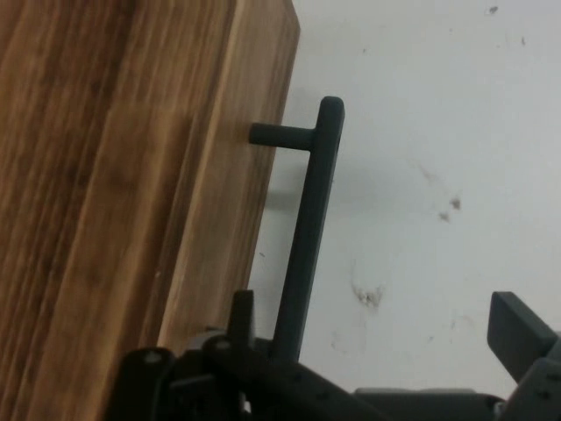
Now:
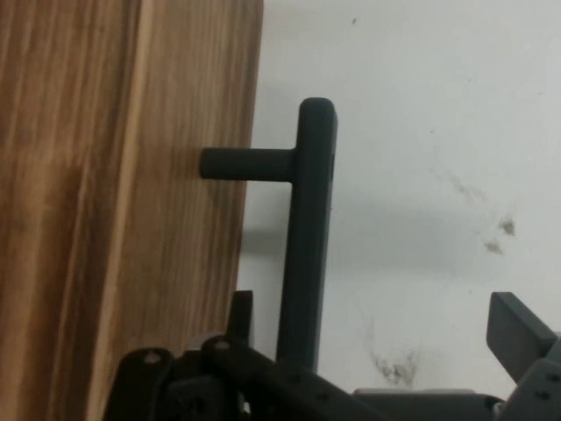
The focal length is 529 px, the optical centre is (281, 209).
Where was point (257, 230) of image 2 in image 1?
[278, 191]
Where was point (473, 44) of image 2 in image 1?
[446, 75]
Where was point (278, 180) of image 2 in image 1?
[301, 148]
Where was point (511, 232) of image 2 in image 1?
[458, 207]
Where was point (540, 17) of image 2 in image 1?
[495, 61]
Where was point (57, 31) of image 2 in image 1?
[183, 35]
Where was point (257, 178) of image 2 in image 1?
[286, 146]
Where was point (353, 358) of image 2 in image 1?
[338, 286]
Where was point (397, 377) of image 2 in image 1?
[368, 301]
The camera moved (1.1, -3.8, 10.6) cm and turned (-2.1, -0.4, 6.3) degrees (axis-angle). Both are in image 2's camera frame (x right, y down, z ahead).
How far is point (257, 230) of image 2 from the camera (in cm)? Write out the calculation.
In image 1: (278, 191)
Lens distortion: small
With the camera's turn undone = (278, 191) rotated by (2.1, 0.4, -6.3) degrees = (279, 172)
Shift in y = 172 - 230 = -58 px
Pixels from centre = 172 - 209 = -37 px
Depth = (focal length * move down - pixels from centre * move ahead) / shift = (529 * (-3.8) - (-37) * 10.6) / (-58) = (-2010.2 - (-392.2)) / (-58) = -1618 / (-58) = 27.9 cm
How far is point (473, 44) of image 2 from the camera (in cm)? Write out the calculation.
In image 1: (446, 75)
Lens distortion: small
With the camera's turn undone = (446, 75) rotated by (2.1, 0.4, -6.3) degrees = (435, 36)
Shift in x = 435 - 473 = -38 px
Pixels from centre = 435 - 281 = 154 px
Depth = (focal length * move right - pixels from centre * move ahead) / shift = (529 * 1.1 - 154 * 10.6) / (-38) = (581.9 - 1632.4) / (-38) = -1050.5 / (-38) = 27.6 cm
